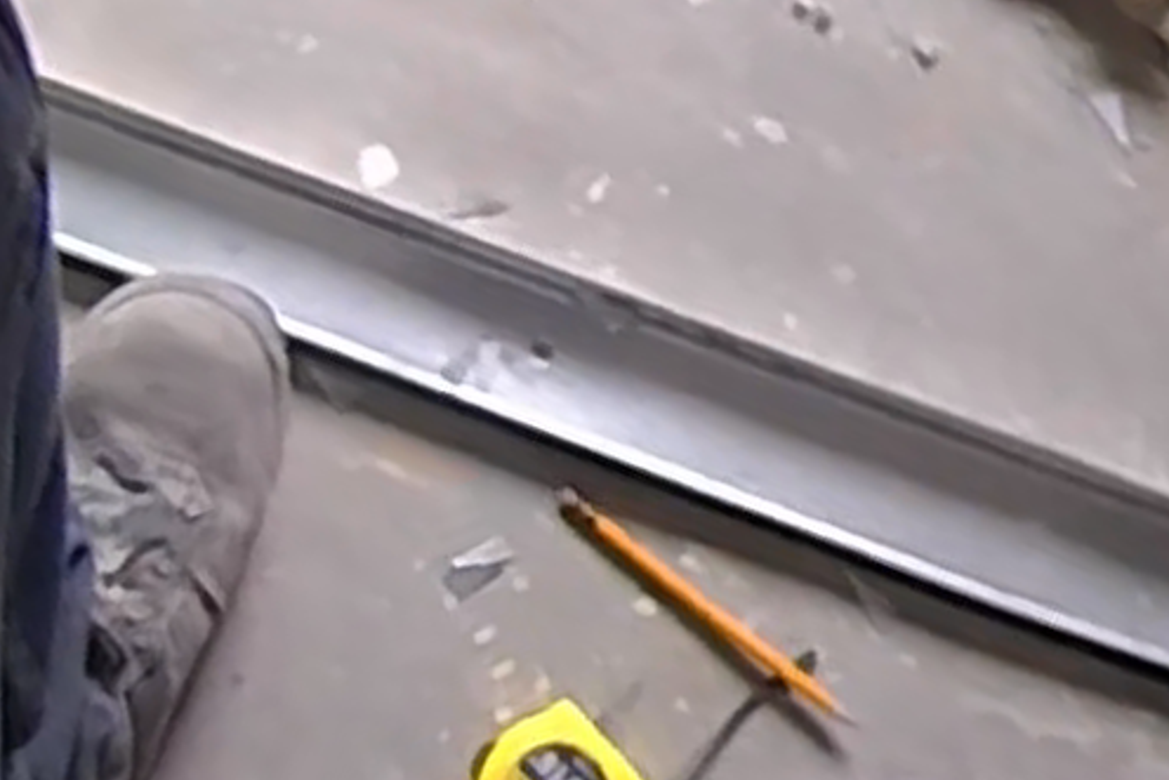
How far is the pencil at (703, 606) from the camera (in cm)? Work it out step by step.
Edge pixels: (559, 497), (850, 721)
Real span across the line of sight: about 16.5 cm
Apparent span = sqrt((850 - 559)^2 + (721 - 497)^2) = 367 px
Focal length: about 1860 px
Depth = focal length * real span / apparent span = 1860 * 16.5 / 367 = 83.6 cm
